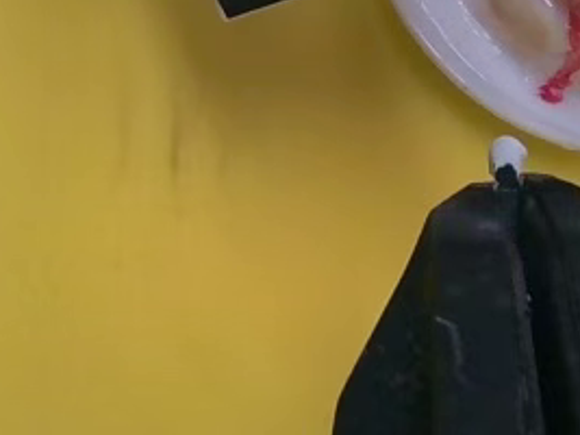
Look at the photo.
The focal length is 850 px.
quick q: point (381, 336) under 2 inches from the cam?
No
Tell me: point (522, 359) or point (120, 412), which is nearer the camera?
Point (522, 359)
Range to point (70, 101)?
7.7 inches
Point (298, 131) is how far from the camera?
8.3 inches
